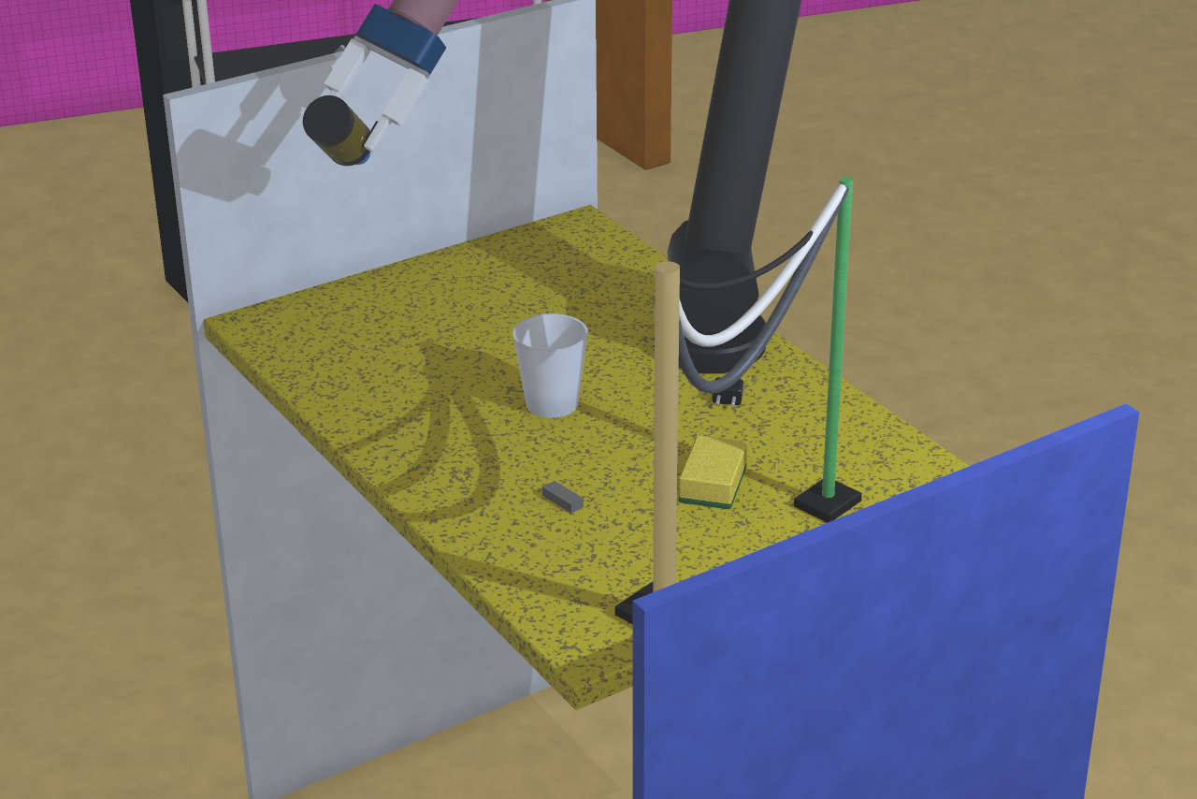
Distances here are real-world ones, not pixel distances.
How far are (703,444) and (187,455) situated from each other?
6.117ft

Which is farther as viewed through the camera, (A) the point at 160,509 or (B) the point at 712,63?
(B) the point at 712,63

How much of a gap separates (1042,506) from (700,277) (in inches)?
23.27

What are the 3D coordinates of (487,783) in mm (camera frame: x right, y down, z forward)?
(-172, 595, 3377)

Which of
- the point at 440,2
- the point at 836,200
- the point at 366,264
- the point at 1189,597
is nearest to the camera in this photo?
the point at 836,200

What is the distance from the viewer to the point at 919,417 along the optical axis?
4.27 metres

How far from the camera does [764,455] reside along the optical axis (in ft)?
8.53

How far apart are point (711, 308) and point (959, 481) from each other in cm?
59.8

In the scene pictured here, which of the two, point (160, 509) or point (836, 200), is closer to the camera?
point (836, 200)

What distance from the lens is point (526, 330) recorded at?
2678 mm

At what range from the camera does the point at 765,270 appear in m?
2.23

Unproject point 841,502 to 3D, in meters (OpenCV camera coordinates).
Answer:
(0.277, 0.118, 2.486)

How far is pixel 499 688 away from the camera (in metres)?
3.52

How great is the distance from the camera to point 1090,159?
5266 mm

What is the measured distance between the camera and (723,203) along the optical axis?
8.746 feet

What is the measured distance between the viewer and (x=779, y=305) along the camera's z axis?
2.28 meters

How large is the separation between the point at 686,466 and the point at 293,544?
0.84 m
